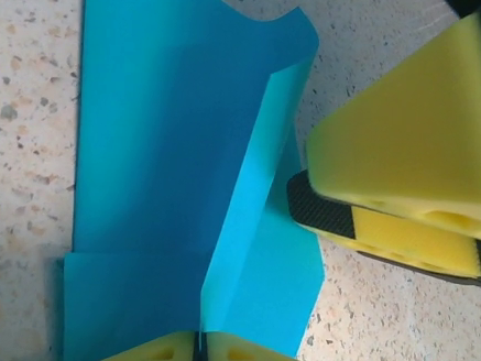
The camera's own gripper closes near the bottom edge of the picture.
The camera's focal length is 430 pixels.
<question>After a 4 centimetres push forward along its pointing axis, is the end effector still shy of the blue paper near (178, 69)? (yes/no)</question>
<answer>Yes.</answer>
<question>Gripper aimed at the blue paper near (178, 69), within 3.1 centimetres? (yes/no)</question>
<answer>No.</answer>
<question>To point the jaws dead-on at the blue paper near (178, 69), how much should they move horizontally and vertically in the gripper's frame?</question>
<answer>0.7 centimetres to the left; 4.7 centimetres up.</answer>
